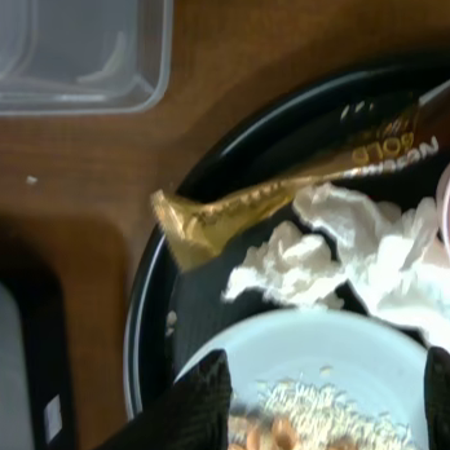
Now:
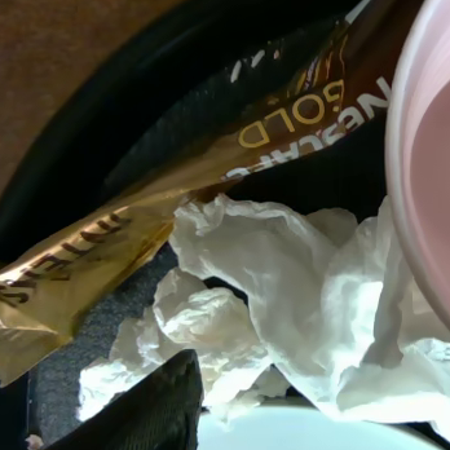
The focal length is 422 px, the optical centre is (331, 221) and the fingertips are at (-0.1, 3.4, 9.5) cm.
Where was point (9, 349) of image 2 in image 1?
[187, 251]
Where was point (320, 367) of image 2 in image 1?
[372, 284]
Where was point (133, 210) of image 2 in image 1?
[288, 183]
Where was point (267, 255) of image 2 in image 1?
[351, 220]
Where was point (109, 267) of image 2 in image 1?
[252, 213]
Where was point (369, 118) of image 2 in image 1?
[423, 157]
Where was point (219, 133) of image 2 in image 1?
[339, 149]
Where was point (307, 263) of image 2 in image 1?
[370, 228]
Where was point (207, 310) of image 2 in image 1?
[310, 247]
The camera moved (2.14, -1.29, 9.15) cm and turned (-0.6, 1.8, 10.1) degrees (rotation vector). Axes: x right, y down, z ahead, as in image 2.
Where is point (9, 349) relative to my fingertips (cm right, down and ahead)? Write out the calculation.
Same point in image 1: (187, 251)
Lens distortion: small
Without the rotation = (187, 251) rotated by (0.6, -1.8, -10.1) degrees = (179, 273)
Shift in x = 179 - 9 = 170 px
Pixels from centre = 179 - 331 = -152 px
Depth = (focal length * move right - pixels from centre * move ahead) / shift = (422 * 2.14 - (-152) * 9.15) / 170 = (903.08 - (-1390.8)) / 170 = 2293.88 / 170 = 13.5 cm
Right of the camera ~ -10.5 cm
Down from the camera ~ 4.2 cm
From the fingertips = (right, down, depth) - fingertips = (-10.5, 4.2, 13.5) - (-0.1, 3.4, 9.5) = (-10.4, 0.8, 4.0) cm
Is that point where the fingertips would close? no
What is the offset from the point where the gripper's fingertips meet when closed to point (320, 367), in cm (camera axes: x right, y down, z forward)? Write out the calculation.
Same point in image 1: (372, 284)
Lens distortion: small
Without the rotation = (372, 284) rotated by (0.6, -1.8, -10.1) degrees = (369, 272)
Shift in y = 272 - 367 = -95 px
Pixels from centre = 272 - 221 = 51 px
Depth = (focal length * move down - pixels from centre * move ahead) / shift = (422 * (-1.29) - 51 * 9.15) / (-95) = (-544.38 - 466.65) / (-95) = -1011.03 / (-95) = 10.6 cm
Right of the camera = (x - centre x) * depth / focal length = (320 - 331) * 10.6 / 422 = -0.3 cm
Down from the camera = (y - centre y) * depth / focal length = (367 - 221) * 10.6 / 422 = 3.7 cm
From the fingertips = (right, down, depth) - fingertips = (-0.3, 3.7, 10.6) - (-0.1, 3.4, 9.5) = (-0.2, 0.3, 1.1) cm
Is that point where the fingertips would close? maybe
